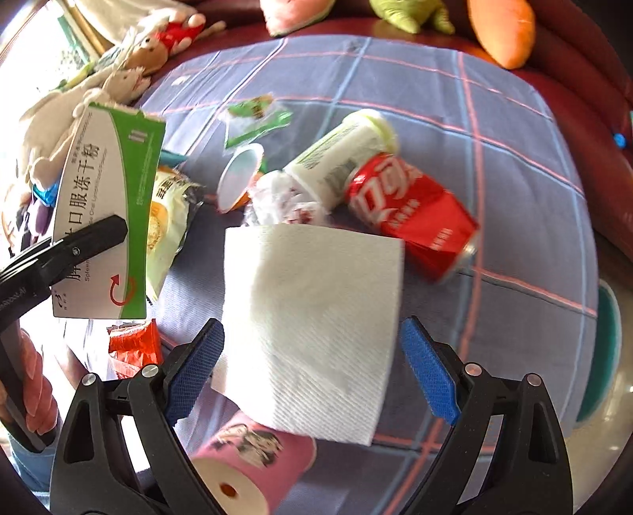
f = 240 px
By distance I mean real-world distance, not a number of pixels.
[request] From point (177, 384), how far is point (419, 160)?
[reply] About 25.1 cm.
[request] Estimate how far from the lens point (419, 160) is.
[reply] About 21.1 cm.
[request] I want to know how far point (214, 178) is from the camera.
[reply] About 24.4 cm.
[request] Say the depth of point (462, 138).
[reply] About 21.2 cm.
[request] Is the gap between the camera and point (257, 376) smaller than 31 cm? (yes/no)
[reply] Yes.
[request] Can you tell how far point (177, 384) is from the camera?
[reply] About 6.5 cm.
